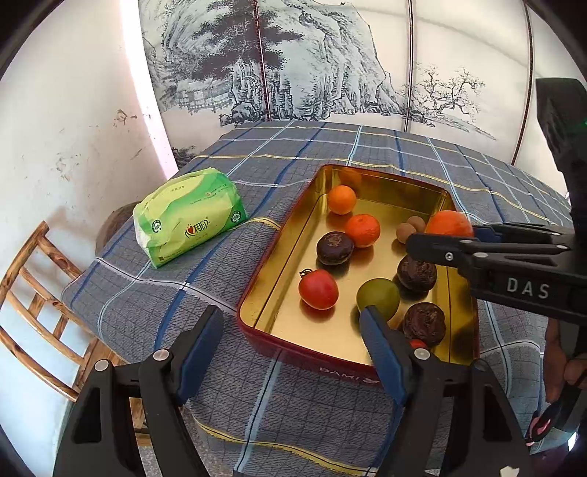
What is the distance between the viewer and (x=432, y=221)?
0.446 feet

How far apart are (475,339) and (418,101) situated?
78.3cm

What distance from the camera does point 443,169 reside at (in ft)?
1.246

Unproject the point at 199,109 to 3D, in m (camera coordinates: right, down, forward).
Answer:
(-0.368, -0.555, 0.718)

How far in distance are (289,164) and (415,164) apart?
0.261 metres

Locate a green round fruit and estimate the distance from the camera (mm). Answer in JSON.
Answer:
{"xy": [378, 298], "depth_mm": 165}

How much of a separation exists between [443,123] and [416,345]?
80.4cm

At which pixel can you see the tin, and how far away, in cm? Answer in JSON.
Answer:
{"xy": [279, 257], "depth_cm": 20.6}

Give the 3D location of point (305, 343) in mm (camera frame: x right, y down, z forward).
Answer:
(11, 78, 177)

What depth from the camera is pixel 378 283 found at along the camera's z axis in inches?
6.80

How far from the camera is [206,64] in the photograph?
57.0 cm

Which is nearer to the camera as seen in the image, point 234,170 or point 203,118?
point 234,170

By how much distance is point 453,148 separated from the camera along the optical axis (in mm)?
483

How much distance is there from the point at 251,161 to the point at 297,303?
32.6 centimetres

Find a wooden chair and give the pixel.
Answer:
[35, 294]

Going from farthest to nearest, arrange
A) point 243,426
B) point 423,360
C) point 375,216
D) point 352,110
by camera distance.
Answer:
point 352,110 → point 375,216 → point 243,426 → point 423,360

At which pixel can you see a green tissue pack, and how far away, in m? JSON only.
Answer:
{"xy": [189, 217], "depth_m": 0.234}

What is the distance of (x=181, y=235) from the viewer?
9.17 inches

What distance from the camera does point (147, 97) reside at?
66.3cm

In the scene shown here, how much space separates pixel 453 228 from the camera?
11.8 cm

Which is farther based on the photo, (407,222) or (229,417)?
(407,222)

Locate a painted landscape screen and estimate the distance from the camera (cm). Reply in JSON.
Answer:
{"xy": [312, 59], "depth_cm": 53.6}
